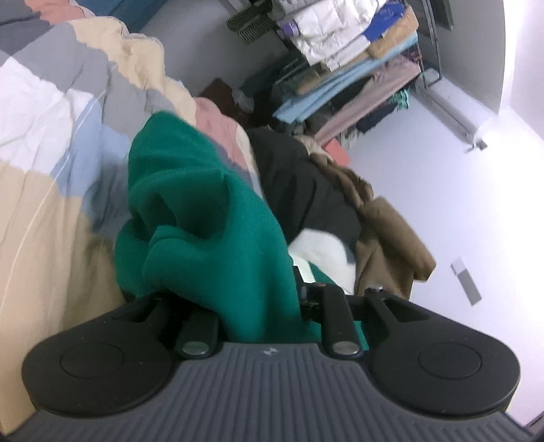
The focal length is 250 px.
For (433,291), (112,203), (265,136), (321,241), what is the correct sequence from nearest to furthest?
1. (112,203)
2. (321,241)
3. (265,136)
4. (433,291)

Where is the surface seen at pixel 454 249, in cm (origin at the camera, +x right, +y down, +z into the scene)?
(136.1, 26.7, 155.5)

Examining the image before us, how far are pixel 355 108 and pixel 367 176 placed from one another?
0.699 metres

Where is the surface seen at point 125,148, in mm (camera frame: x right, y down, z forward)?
(-199, -89, 299)

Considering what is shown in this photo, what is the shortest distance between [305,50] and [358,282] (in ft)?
3.916

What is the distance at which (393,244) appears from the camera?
611 mm

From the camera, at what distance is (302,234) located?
0.520 metres

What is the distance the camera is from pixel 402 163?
1976 mm

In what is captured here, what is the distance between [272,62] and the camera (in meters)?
2.174

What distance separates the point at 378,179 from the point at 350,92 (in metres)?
0.762

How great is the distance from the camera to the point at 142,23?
4.560 ft

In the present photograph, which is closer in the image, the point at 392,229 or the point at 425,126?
the point at 392,229

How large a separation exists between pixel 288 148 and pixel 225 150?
21.1 cm

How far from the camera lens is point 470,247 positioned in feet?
4.891

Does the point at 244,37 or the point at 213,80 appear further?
the point at 213,80

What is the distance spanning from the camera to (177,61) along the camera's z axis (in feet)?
6.151

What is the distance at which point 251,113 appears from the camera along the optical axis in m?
2.061

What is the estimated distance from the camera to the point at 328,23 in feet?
3.370

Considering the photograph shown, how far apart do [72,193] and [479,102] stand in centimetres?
280.9

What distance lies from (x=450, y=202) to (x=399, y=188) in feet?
1.497

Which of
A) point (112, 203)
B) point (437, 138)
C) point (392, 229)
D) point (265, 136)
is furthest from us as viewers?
point (437, 138)

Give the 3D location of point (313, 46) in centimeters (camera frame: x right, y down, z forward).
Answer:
(21.7, -88.5, 114.6)

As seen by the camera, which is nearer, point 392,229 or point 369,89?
point 392,229
